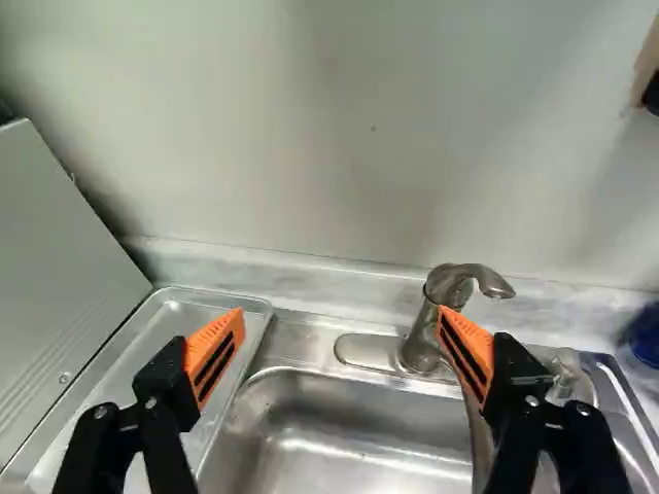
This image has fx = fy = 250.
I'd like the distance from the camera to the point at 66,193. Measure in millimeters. 307
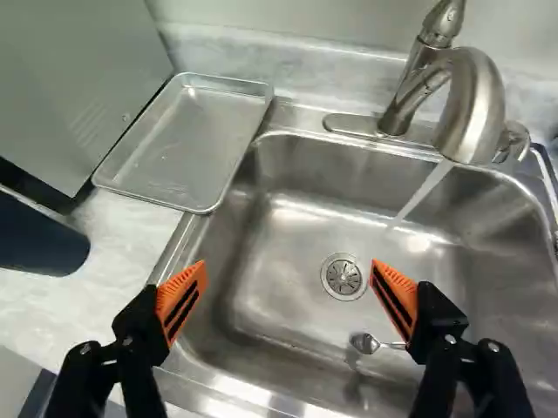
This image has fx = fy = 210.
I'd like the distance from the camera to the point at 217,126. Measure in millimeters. 431
